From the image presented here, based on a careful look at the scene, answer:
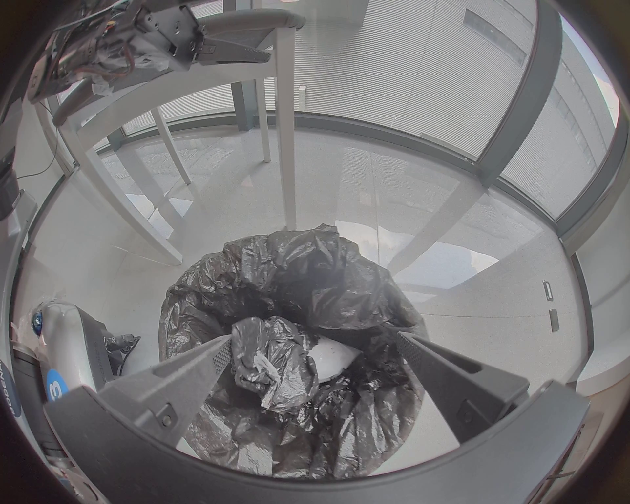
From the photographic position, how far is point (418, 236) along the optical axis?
0.482m

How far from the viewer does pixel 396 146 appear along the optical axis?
776 mm

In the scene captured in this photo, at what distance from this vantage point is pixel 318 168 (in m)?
0.613

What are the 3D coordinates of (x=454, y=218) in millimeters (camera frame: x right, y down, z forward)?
(552, -133, 541)

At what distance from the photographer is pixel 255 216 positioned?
0.482 meters

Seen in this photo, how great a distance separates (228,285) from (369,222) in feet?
1.472

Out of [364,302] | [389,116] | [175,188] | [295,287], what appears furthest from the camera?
[389,116]

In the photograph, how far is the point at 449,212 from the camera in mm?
554

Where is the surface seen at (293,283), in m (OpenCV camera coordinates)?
(-0.020, 0.031, 0.162)

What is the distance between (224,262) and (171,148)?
0.610 metres

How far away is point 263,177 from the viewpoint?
22.43 inches

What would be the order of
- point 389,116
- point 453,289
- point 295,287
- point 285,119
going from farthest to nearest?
point 389,116, point 453,289, point 285,119, point 295,287

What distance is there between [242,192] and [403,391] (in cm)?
61.5

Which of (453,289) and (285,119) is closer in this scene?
(285,119)

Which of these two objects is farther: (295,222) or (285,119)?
(295,222)

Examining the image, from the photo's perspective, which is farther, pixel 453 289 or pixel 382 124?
pixel 382 124

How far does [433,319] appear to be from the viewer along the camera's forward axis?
0.356 m

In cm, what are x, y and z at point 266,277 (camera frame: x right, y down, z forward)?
(-4.2, 2.2, 14.4)

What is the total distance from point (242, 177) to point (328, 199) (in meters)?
0.329

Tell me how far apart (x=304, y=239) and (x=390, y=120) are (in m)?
1.021

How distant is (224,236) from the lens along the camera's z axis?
17.37 inches

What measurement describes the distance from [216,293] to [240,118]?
99.7 cm

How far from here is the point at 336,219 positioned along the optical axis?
1.618 feet
